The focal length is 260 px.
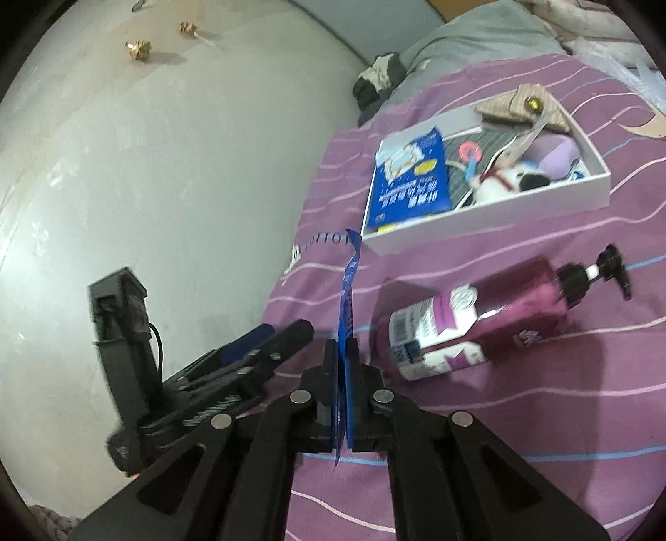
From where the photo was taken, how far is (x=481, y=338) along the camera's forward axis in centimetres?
13.3

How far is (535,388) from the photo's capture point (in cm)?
11.3

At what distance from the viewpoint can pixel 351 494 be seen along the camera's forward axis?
5.40 inches

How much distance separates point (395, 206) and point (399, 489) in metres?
0.258

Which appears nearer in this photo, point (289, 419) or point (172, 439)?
point (289, 419)

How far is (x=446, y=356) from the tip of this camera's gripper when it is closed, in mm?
70

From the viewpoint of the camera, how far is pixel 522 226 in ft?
0.569

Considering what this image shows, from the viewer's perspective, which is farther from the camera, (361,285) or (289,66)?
(289,66)

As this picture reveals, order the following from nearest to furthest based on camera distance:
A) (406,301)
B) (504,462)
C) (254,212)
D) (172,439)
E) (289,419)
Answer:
1. (504,462)
2. (289,419)
3. (172,439)
4. (406,301)
5. (254,212)

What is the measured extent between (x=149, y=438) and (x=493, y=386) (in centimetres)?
21.2

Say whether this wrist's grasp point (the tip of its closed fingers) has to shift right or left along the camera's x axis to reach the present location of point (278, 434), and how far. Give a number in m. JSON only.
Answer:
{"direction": "left", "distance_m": 0.018}

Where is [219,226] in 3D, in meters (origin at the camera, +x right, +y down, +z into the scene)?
(-0.240, -0.107, 0.469)

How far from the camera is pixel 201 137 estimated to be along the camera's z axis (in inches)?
16.90

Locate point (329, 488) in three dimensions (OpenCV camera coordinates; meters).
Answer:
(-0.007, 0.163, 0.150)

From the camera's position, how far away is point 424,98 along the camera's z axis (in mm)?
350

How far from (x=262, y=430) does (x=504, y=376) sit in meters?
0.149

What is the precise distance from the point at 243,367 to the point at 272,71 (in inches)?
30.93

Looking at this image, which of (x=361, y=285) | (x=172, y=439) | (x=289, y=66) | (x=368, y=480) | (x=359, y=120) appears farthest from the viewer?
(x=359, y=120)

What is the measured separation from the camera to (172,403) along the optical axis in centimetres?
11.1

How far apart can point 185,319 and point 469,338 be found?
0.461 meters

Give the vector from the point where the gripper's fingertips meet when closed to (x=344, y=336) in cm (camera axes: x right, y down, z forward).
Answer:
(0.1, -0.9, -1.0)

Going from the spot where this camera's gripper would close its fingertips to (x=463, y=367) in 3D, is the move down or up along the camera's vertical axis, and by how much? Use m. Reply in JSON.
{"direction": "down", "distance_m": 0.021}

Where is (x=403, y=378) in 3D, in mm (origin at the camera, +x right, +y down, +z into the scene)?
(47, 72, 172)

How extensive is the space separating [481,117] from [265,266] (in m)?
0.490

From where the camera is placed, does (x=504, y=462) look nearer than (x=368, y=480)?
Yes

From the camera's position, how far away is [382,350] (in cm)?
17.2

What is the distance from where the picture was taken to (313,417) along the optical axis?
7.4 cm
